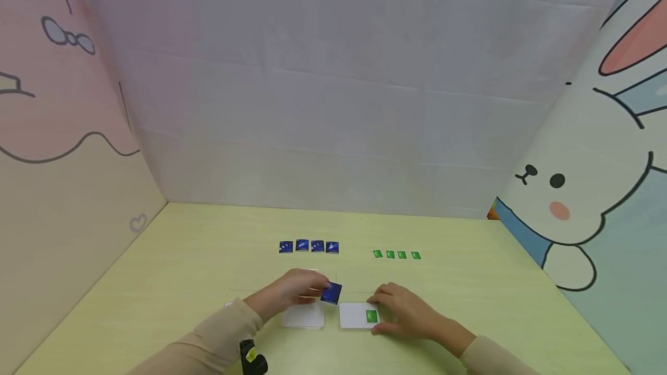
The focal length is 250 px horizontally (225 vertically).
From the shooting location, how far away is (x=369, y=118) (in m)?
0.557

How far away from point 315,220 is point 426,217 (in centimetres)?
33.5

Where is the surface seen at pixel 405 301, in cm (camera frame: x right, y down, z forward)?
(12.3, 22.1, 43.5)

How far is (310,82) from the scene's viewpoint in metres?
0.506

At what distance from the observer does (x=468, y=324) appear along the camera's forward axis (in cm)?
46.8

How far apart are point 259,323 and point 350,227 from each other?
0.375 meters

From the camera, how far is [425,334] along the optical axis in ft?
1.310

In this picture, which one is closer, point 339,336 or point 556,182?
point 339,336

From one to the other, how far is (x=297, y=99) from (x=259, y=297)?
415mm

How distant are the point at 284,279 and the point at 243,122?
36.2cm

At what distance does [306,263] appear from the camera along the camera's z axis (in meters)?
0.573

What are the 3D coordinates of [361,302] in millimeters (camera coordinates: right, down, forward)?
(52, 257, 498)

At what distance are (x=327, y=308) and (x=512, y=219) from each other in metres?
0.590

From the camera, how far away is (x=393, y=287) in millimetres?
476

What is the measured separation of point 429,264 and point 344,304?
0.783ft

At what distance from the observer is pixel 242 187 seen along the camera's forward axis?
626 millimetres

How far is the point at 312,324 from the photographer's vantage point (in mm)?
456

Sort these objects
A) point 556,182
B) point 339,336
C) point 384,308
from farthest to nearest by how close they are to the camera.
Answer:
1. point 556,182
2. point 384,308
3. point 339,336

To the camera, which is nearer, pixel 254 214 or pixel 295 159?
pixel 295 159

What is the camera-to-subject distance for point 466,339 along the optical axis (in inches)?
15.06

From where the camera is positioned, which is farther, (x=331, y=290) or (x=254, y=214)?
(x=254, y=214)

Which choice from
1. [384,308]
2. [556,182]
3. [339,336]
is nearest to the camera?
[339,336]

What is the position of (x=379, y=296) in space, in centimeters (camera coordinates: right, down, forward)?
(8.4, 22.6, 46.7)
